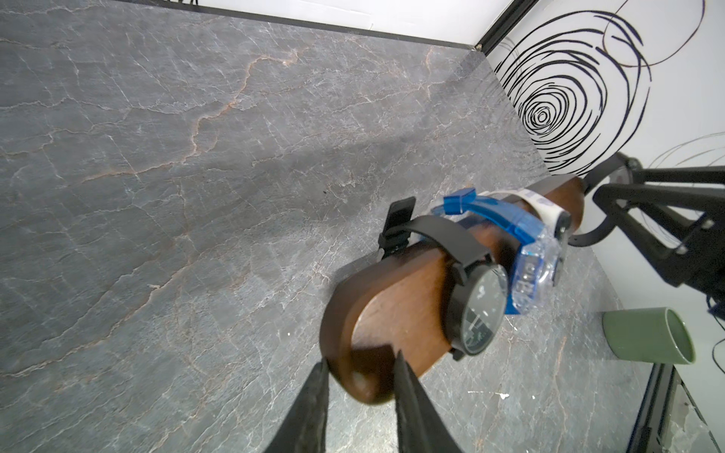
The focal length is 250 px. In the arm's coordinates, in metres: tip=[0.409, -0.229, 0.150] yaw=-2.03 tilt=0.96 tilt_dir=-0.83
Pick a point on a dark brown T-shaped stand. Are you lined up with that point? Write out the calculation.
Dark brown T-shaped stand: pixel (386, 307)
Spot straight below the gripper: (360, 372)
Error right in the picture ≈ 0.003 m
Error up in the picture ≈ 0.021 m
Picture right, in the arm's axes = (cos(yaw), sin(yaw)) = (cos(-2.03), sin(-2.03)) = (-0.443, -0.896)
Picture up, in the arm's axes = (-sin(yaw), cos(yaw)) = (0.896, -0.443)
Move = error right × picture right + error up × picture up = 0.003 × (-0.443, -0.896) + 0.021 × (0.896, -0.443) = (0.017, -0.012) m
Target = tip + move = (0.409, -0.229) + (0.017, -0.012) = (0.426, -0.241) m
Length of the move = √(0.017² + (-0.012)²) = 0.021 m
Lined up (within 0.02 m)? 0.021 ≥ 0.02, so no
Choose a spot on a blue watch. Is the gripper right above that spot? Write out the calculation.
Blue watch: pixel (540, 250)
Spot straight below the gripper: (360, 372)
Error right in the picture ≈ 0.082 m
Error up in the picture ≈ 0.047 m
Picture right, in the arm's axes = (cos(yaw), sin(yaw)) = (cos(-2.03), sin(-2.03)) = (-0.443, -0.896)
Picture up, in the arm's axes = (-sin(yaw), cos(yaw)) = (0.896, -0.443)
Move = error right × picture right + error up × picture up = 0.082 × (-0.443, -0.896) + 0.047 × (0.896, -0.443) = (0.006, -0.094) m
Target = tip + move = (0.409, -0.229) + (0.006, -0.094) = (0.415, -0.323) m
Length of the move = √(0.006² + (-0.094)²) = 0.094 m
Lined up (within 0.02 m)? 0.094 ≥ 0.02, so no
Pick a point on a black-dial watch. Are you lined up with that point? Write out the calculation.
Black-dial watch: pixel (477, 302)
Spot straight below the gripper: (360, 372)
Error right in the picture ≈ 0.045 m
Error up in the picture ≈ 0.024 m
Picture right, in the arm's axes = (cos(yaw), sin(yaw)) = (cos(-2.03), sin(-2.03)) = (-0.443, -0.896)
Picture up, in the arm's axes = (-sin(yaw), cos(yaw)) = (0.896, -0.443)
Move = error right × picture right + error up × picture up = 0.045 × (-0.443, -0.896) + 0.024 × (0.896, -0.443) = (0.002, -0.051) m
Target = tip + move = (0.409, -0.229) + (0.002, -0.051) = (0.411, -0.280) m
Length of the move = √(0.002² + (-0.051)²) = 0.051 m
Lined up (within 0.02 m)? 0.051 ≥ 0.02, so no
